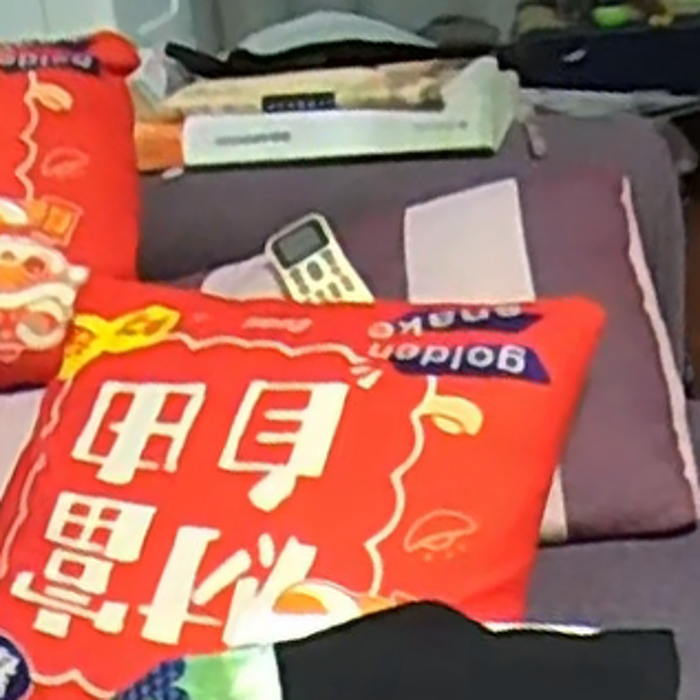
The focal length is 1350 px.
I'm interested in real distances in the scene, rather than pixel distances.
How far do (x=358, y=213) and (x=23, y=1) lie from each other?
468 mm

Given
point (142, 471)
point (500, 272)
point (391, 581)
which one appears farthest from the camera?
point (500, 272)

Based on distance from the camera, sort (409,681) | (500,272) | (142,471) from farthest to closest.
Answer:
1. (500,272)
2. (142,471)
3. (409,681)

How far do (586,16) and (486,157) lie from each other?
62.11 inches

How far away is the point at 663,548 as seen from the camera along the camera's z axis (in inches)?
33.08

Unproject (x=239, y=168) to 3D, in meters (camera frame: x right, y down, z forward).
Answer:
(-0.090, -0.147, 1.115)

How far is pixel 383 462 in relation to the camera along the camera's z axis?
74.8 centimetres

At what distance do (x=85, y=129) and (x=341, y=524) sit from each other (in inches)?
17.53

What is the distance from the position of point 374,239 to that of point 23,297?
10.19 inches

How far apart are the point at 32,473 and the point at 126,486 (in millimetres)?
80

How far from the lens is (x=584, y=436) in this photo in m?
0.85

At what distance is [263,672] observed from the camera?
0.59 m

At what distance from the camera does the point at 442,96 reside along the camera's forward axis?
1.08 meters

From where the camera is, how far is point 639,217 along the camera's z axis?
103.1 centimetres

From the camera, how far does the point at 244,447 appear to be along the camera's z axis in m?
0.77

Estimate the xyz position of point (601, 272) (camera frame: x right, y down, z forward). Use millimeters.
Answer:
(171, -52, 935)

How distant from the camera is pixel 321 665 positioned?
1.938 ft

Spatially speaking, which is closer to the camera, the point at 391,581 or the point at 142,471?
the point at 391,581

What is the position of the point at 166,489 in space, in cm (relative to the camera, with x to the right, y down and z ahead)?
(-10.6, 8.0, 77.5)

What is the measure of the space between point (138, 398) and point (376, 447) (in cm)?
16.1

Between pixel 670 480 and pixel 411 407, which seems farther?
pixel 670 480

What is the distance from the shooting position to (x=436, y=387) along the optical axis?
764 millimetres

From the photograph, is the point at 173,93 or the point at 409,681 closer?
the point at 409,681
